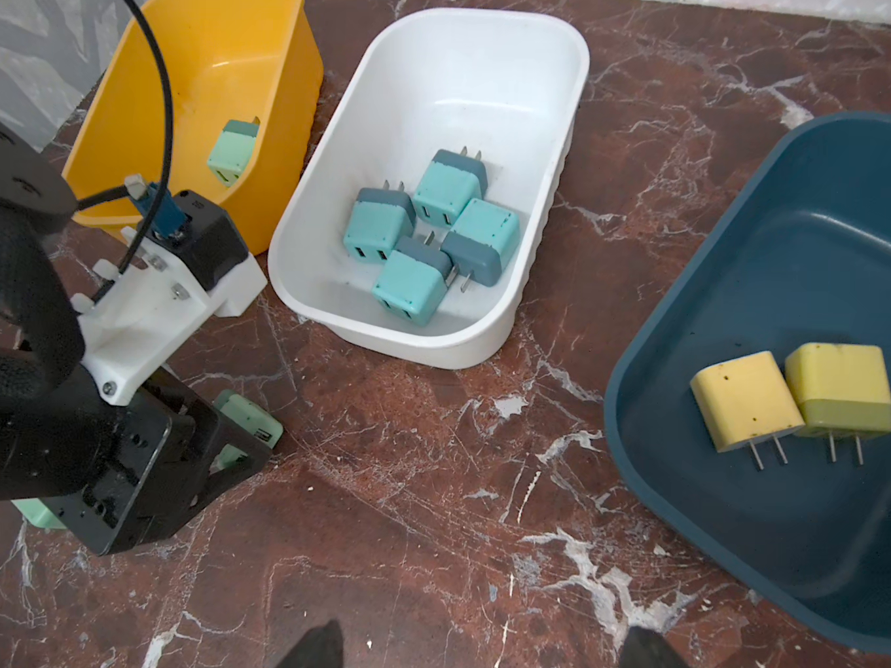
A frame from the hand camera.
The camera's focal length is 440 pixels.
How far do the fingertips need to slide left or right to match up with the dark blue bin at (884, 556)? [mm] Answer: Right 204 millimetres.
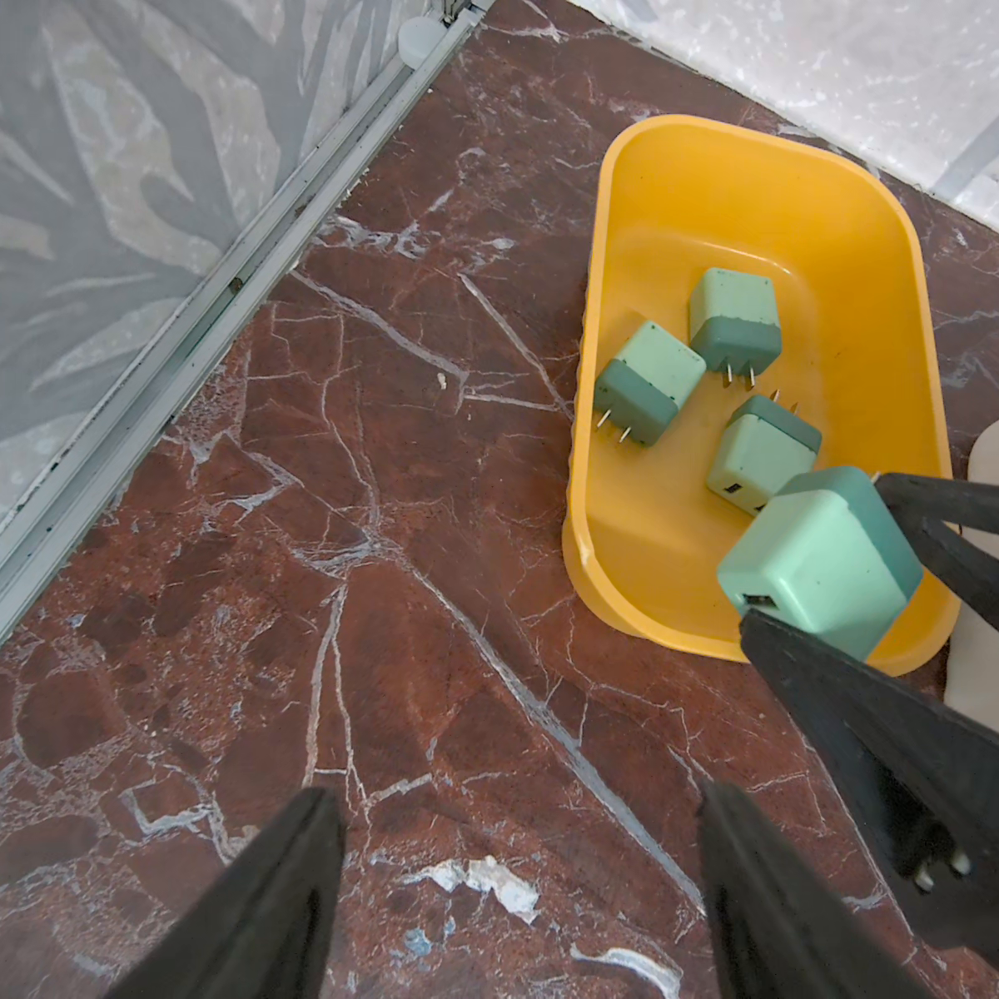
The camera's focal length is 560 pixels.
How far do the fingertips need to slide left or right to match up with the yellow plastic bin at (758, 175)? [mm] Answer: Right 128 millimetres.
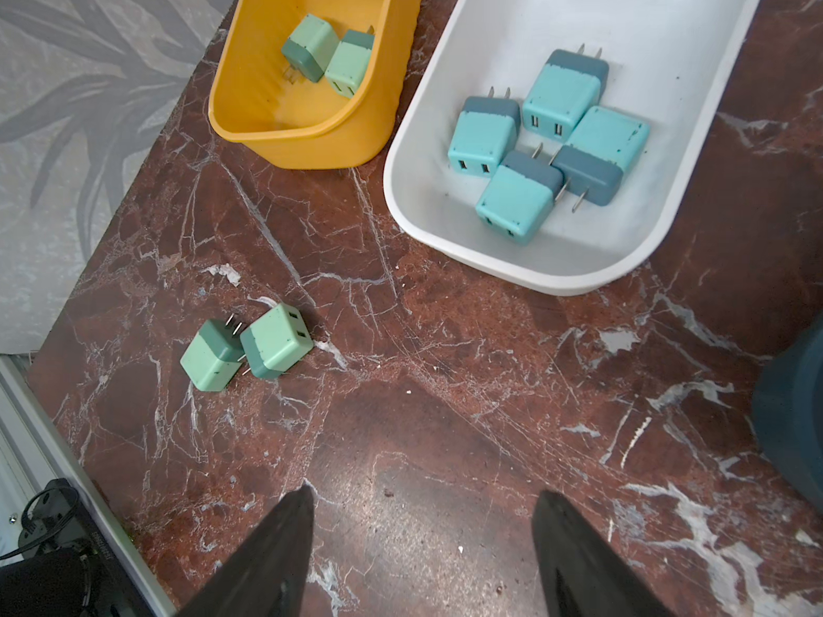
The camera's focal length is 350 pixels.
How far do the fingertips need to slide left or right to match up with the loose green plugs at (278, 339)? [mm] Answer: Left 112 millimetres.
